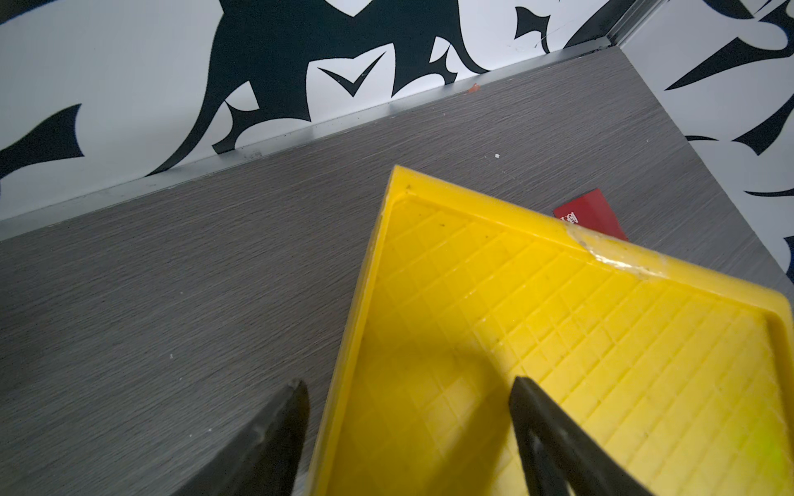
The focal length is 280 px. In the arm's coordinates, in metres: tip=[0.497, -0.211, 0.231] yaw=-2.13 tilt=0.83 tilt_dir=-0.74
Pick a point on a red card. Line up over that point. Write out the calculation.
Red card: pixel (588, 212)
Spot straight below the gripper: (404, 395)
Offset right in the picture ~ 0.321 m
Offset up in the picture ~ 0.188 m
Picture right, in the arm's axes = (cos(yaw), sin(yaw)) = (cos(-2.13), sin(-2.13)) = (-0.531, -0.848)
Picture up, in the arm's axes = (-sin(yaw), cos(yaw)) = (0.848, -0.531)
Move = offset right * picture right + offset up * picture up = 0.321 * (-0.531, -0.848) + 0.188 * (0.848, -0.531) = (-0.011, -0.372) m
Goal = tip + move = (0.497, -0.211) + (-0.011, -0.372) = (0.486, -0.583) m
Length of the move = sqrt((-0.011)**2 + (-0.372)**2) = 0.372 m
Lined up already (within 0.02 m)? 0.372 >= 0.02, so no
